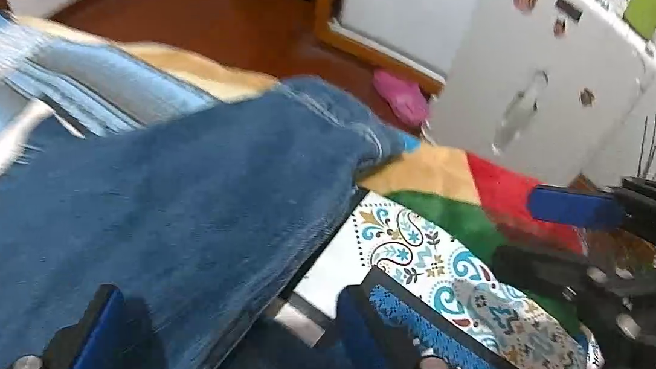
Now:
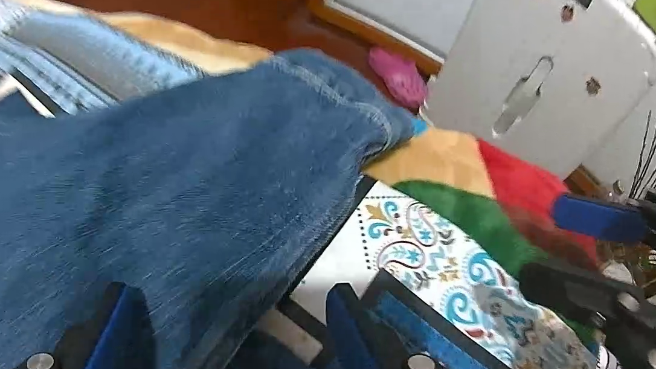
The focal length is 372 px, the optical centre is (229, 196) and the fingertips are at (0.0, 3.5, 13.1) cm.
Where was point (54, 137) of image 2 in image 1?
[84, 156]
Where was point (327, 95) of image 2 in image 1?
[325, 118]
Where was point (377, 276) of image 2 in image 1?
[370, 272]
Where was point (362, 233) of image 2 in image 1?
[356, 235]
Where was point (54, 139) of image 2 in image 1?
[85, 158]
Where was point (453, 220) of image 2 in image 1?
[439, 223]
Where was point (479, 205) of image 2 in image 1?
[465, 211]
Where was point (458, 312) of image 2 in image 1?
[445, 303]
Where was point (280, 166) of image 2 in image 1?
[283, 181]
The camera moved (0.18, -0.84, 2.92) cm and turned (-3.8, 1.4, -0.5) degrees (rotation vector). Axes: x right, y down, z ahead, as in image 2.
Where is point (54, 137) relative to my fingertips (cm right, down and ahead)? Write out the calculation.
In image 1: (84, 156)
Lens distortion: too large to triangulate
Depth ≈ 15.0 cm
Right of the camera ≈ -7.8 cm
Down from the camera ≈ -2.6 cm
From the fingertips = (right, down, depth) − fingertips = (-7.8, -2.6, 15.0) − (0.0, 3.5, 13.1) = (-7.8, -6.1, 1.9) cm
Between the fingers? no
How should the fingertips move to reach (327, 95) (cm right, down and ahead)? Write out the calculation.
In image 1: (325, 118)
Lens distortion: small
With the camera's turn undone = (325, 118) rotated by (3.8, -1.4, 0.5) degrees = (318, 93)
Disparity in x = 318 − 327 = -9 px, too small to triangulate
Depth ≈ 19.9 cm
Right of the camera ≈ 5.5 cm
Down from the camera ≈ -5.7 cm
From the fingertips = (right, down, depth) − fingertips = (5.5, -5.7, 19.9) − (0.0, 3.5, 13.1) = (5.5, -9.2, 6.8) cm
Between the fingers? no
